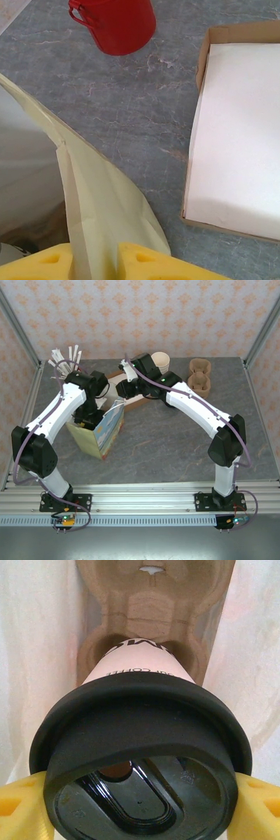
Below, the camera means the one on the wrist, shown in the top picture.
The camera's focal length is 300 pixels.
Please say if the small red bucket @ 114,10 is on the left or right of the tool. Format: JSON
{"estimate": "right"}
How far does the arm still need to advance before the fingertips are even with the small red bucket @ 114,10? Give it in inches. Format: JSON
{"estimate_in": 12.2}
